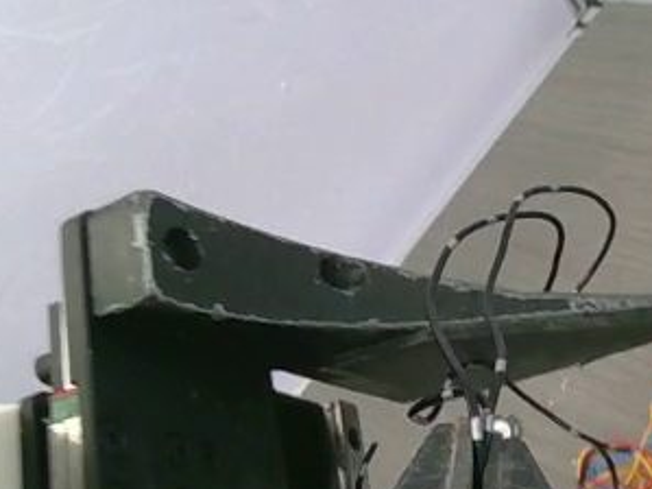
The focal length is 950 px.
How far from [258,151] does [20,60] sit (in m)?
0.200

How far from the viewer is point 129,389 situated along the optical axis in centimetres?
16.0

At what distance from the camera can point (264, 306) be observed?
0.168 meters

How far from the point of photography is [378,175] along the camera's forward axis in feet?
3.024

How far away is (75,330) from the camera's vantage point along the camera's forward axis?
0.160m

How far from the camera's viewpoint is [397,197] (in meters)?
0.940

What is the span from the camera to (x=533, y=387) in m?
0.667

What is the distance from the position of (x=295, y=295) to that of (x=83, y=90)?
2.099ft

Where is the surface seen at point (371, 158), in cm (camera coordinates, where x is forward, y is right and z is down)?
(91.4, 4.8, -8.0)

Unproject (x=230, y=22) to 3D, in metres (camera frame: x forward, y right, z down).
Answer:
(0.820, -0.072, -0.178)

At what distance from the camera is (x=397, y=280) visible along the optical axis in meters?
0.186

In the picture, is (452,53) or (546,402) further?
(452,53)

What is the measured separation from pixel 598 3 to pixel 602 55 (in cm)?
12.2

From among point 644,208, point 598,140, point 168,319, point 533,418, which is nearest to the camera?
point 168,319

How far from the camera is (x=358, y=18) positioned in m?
0.874

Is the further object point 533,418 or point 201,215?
point 533,418

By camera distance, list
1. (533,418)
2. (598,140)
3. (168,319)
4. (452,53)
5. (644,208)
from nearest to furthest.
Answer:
(168,319) < (533,418) < (644,208) < (598,140) < (452,53)

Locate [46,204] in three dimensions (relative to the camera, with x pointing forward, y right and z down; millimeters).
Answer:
(782, -209, -28)

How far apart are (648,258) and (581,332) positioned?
1.692ft

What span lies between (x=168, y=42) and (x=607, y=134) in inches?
14.33

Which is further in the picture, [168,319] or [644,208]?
[644,208]

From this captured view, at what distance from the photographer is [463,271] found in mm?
799

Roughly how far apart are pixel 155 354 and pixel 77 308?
0.015 m
